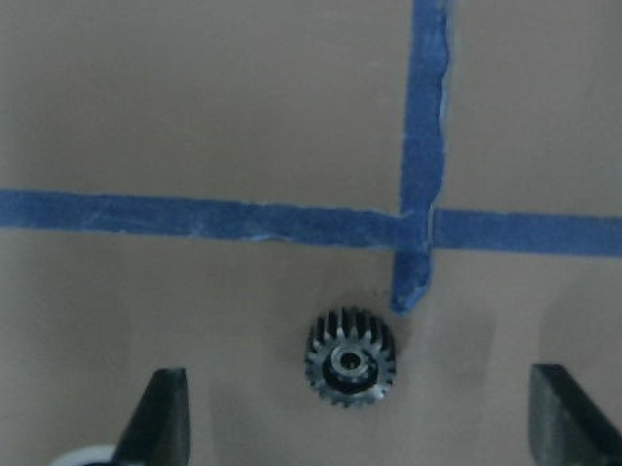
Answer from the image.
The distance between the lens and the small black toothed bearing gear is 15.1 cm.
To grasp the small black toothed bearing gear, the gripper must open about 2.1 cm.
